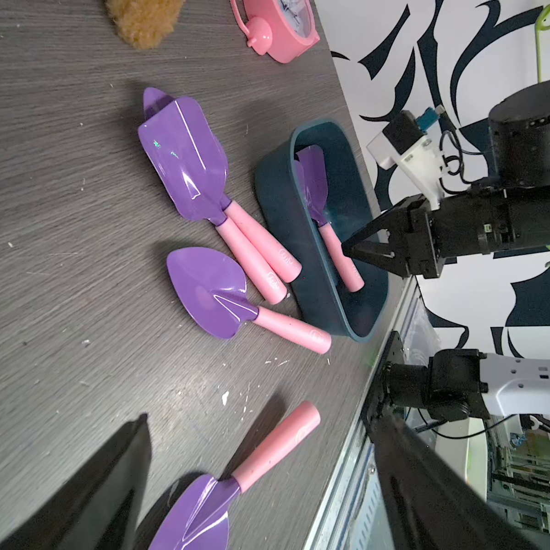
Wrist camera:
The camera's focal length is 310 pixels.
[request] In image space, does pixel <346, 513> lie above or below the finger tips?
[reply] below
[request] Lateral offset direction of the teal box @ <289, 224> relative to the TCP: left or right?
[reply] right
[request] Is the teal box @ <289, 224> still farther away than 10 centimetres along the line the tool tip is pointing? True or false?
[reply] true
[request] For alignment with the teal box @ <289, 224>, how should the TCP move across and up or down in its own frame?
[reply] right by 3.6 centimetres and down by 2.8 centimetres
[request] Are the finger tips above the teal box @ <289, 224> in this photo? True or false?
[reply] false
